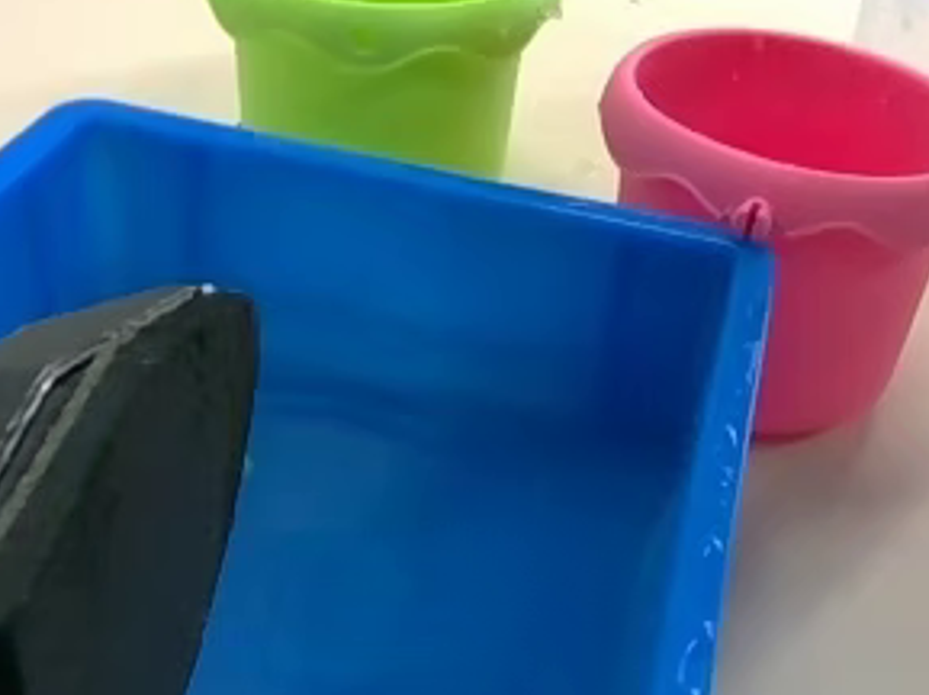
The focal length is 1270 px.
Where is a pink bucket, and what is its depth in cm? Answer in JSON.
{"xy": [843, 188], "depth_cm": 30.7}
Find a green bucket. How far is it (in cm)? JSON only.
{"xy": [377, 17], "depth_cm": 35.8}
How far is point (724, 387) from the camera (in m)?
0.258
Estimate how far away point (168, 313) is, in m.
0.082
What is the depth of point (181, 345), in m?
0.080
